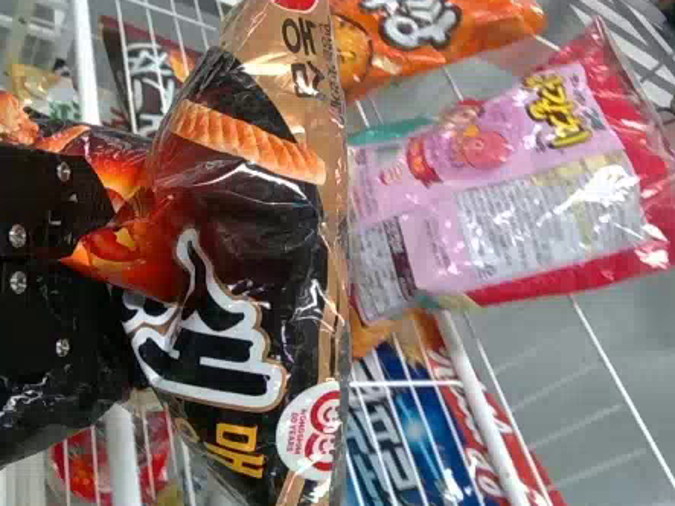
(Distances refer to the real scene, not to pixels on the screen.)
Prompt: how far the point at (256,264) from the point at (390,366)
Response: 30.3 centimetres

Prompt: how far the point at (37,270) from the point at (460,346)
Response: 34.8 centimetres

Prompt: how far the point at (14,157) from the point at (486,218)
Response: 27.7 centimetres

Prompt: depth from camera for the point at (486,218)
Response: 35.6 centimetres

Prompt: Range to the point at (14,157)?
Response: 12.8 centimetres

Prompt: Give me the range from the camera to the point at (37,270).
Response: 13.9 centimetres

